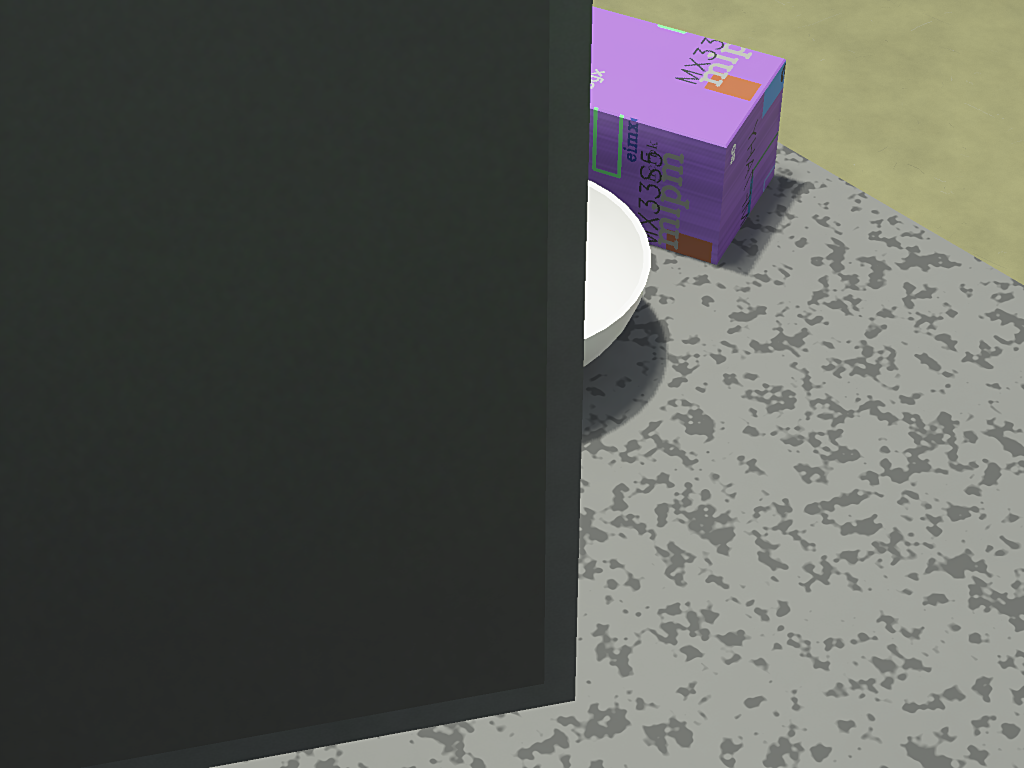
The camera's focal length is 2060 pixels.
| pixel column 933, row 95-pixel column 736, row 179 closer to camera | Pixel column 736, row 179. |
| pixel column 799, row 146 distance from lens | 2088 millimetres. |
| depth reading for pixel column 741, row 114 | 901 millimetres. |
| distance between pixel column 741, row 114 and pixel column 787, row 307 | 87 millimetres. |
